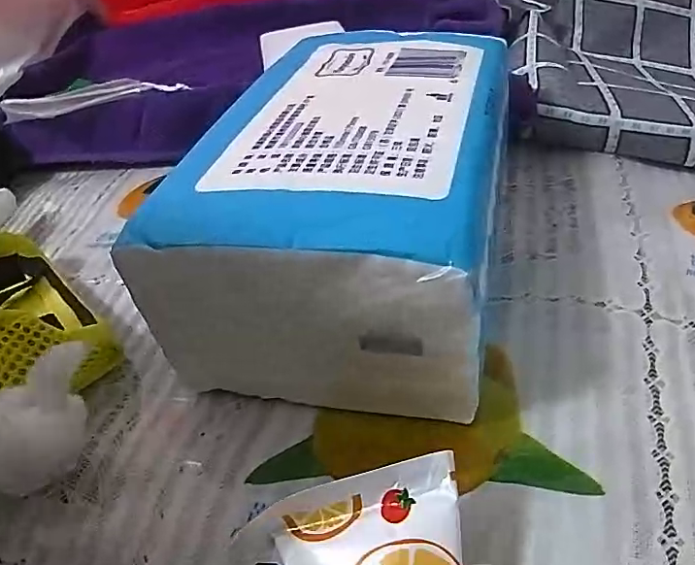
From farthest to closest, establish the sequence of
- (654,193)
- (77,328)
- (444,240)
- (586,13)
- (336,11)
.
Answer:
(336,11) > (586,13) > (654,193) > (77,328) > (444,240)

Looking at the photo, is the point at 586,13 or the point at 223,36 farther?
the point at 223,36

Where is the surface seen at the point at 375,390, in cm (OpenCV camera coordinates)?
(0.7, 2.8, 15.3)

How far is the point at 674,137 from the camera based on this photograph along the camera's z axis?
23.7 cm

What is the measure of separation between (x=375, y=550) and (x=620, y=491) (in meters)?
0.067

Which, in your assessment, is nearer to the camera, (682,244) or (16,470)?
(16,470)

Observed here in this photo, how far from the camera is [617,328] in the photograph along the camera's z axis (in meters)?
0.173

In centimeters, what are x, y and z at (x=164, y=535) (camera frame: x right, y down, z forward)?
(-4.7, 6.1, 13.6)

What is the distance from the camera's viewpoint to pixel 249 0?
0.450 meters

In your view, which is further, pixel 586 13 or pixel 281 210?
pixel 586 13

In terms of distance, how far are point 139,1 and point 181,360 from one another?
1.435 feet

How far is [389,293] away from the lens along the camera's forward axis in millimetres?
130

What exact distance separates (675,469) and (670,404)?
0.022 m

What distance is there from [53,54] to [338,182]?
476 millimetres

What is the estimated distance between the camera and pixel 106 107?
29.4cm

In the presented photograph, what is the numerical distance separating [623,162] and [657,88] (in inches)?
2.59

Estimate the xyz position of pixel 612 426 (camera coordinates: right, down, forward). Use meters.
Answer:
(0.071, 0.036, 0.145)

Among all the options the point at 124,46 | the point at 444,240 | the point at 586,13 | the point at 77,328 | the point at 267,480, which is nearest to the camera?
the point at 444,240

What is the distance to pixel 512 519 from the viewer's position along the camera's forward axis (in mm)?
128

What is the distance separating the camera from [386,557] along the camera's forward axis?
10.3 cm

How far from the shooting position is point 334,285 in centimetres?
13.2

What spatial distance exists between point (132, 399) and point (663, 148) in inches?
9.47

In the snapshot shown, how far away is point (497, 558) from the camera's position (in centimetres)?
12.1
